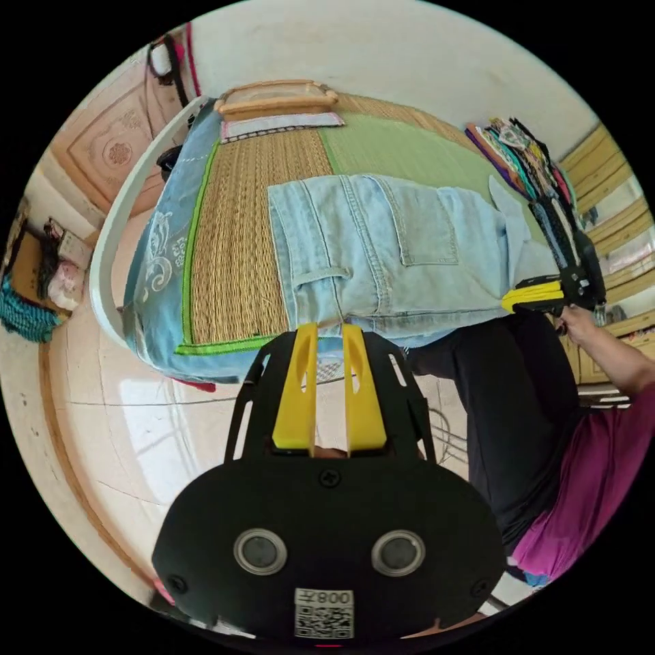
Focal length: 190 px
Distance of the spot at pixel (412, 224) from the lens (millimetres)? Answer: Estimated at 405 mm.
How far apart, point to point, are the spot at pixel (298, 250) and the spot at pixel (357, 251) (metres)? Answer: That's roughly 0.121 m.
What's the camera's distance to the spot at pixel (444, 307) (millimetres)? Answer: It's 405 mm away.
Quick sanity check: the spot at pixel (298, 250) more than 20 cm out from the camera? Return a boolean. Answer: true
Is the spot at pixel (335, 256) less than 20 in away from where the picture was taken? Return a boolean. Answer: true
